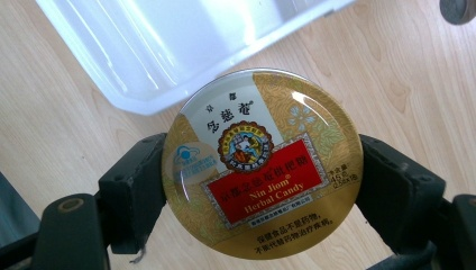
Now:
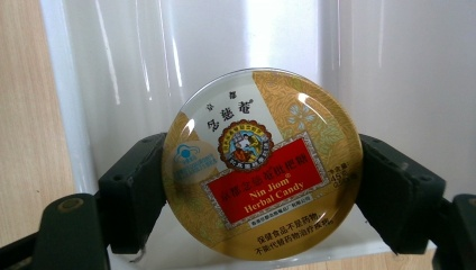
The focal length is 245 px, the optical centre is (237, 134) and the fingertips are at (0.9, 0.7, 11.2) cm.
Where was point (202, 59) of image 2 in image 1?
out of view
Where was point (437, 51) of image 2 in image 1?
out of view
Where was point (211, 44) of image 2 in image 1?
out of view
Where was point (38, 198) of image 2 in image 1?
[85, 163]
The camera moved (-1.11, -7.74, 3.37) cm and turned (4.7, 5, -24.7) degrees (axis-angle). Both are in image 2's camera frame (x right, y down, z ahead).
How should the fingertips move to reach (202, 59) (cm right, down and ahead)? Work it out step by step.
Match in image 1: out of view, so can't triangulate
Depth by eye ≈ 20.3 cm
Right of the camera = (x - centre x) · depth / focal length = (202 - 237) · 20.3 / 245 = -2.9 cm
Down from the camera = (y - centre y) · depth / focal length = (59 - 134) · 20.3 / 245 = -6.2 cm
From the fingertips = (right, down, depth) - fingertips = (-2.9, -6.2, 20.3) - (0.9, 0.7, 11.2) = (-3.8, -6.9, 9.1) cm
If I closed now, would that point be between the fingertips? no
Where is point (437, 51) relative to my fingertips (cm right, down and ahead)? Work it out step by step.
Match in image 1: out of view, so can't triangulate
Depth by eye ≈ 22.7 cm
Right of the camera ≈ 18.7 cm
Down from the camera ≈ -7.8 cm
From the fingertips = (right, down, depth) - fingertips = (18.7, -7.8, 22.7) - (0.9, 0.7, 11.2) = (17.8, -8.5, 11.5) cm
If I closed now, would that point be between the fingertips? no
